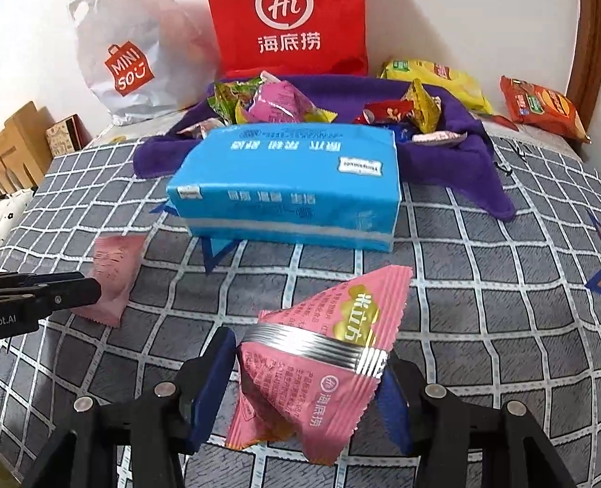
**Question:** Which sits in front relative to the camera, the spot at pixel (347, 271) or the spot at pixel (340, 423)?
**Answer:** the spot at pixel (340, 423)

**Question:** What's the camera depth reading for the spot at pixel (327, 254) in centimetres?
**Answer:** 19.9 cm

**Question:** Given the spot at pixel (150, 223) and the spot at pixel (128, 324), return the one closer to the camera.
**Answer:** the spot at pixel (128, 324)

